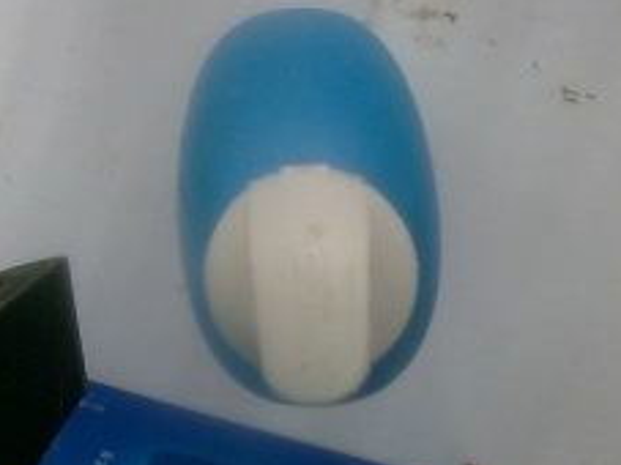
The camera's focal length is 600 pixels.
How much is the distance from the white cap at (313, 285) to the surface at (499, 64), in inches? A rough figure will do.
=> about 9 inches
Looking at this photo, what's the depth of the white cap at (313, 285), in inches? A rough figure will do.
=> about 3 inches
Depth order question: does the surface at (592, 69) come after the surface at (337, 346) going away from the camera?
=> yes
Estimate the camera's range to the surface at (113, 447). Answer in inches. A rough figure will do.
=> about 9 inches
